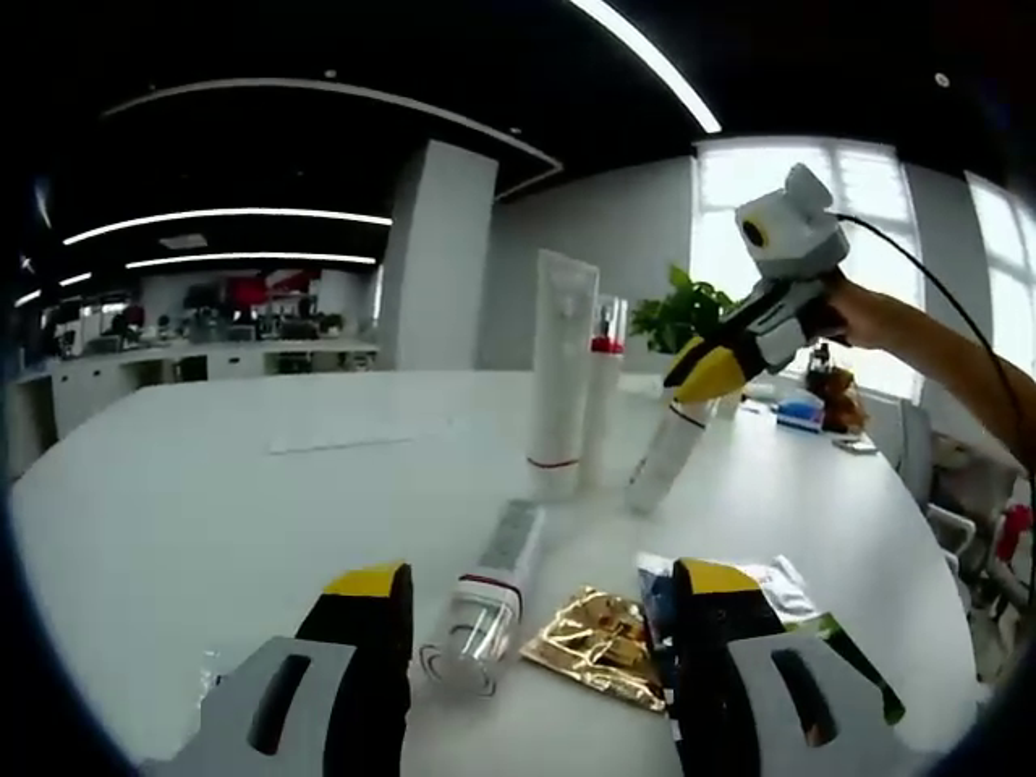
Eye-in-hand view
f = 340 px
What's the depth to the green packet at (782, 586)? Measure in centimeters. Around 14.5 centimeters.
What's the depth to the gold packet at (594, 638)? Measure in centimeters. Around 12.3 centimeters.
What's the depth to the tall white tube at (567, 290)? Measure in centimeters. Around 22.7 centimeters.
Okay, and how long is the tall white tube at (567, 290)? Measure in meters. Somewhere around 0.179 meters.
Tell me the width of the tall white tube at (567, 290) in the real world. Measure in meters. It measures about 0.040 meters.
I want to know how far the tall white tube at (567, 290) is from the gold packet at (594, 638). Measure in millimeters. approx 209 millimeters
